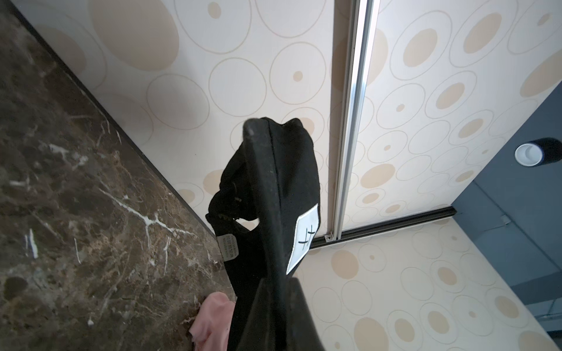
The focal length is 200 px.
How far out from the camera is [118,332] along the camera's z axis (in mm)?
254

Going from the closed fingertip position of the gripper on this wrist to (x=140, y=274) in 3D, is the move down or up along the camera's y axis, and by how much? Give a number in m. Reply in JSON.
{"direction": "down", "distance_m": 0.097}

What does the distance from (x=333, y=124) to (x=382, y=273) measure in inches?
24.00

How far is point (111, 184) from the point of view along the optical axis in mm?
292

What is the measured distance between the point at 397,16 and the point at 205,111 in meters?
0.357

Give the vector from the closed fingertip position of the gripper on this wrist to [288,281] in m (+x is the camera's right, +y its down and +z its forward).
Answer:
(0.004, -0.005, -0.006)

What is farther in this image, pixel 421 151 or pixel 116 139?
pixel 421 151

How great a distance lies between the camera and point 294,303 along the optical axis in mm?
73

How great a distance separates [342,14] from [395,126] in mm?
278

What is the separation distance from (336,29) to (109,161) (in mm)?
401

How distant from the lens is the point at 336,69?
14.13 inches

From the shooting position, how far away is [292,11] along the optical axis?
0.291m

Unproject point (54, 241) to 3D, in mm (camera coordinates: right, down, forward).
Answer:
(-238, 66, 208)

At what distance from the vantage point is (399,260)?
0.762 meters

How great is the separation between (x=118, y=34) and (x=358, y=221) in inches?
33.41

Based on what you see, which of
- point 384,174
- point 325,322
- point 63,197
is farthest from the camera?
point 325,322

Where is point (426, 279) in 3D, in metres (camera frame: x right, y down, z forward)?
(0.534, 0.355, 0.711)

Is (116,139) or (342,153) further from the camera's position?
(342,153)

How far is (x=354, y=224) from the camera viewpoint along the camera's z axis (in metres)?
0.817

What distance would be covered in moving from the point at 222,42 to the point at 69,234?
0.309 meters

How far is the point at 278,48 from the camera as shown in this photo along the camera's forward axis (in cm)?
32.3

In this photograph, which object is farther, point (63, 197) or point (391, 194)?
point (391, 194)

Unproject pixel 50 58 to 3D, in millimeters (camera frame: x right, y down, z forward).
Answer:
(-283, -135, 244)

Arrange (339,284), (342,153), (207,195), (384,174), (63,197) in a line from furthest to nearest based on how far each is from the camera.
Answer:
(339,284) > (384,174) > (207,195) > (342,153) > (63,197)

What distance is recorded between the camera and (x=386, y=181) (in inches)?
24.84

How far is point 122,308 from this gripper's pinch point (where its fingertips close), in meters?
0.298

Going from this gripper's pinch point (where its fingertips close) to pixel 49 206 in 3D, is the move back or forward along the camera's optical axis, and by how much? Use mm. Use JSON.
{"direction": "forward", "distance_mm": 114}
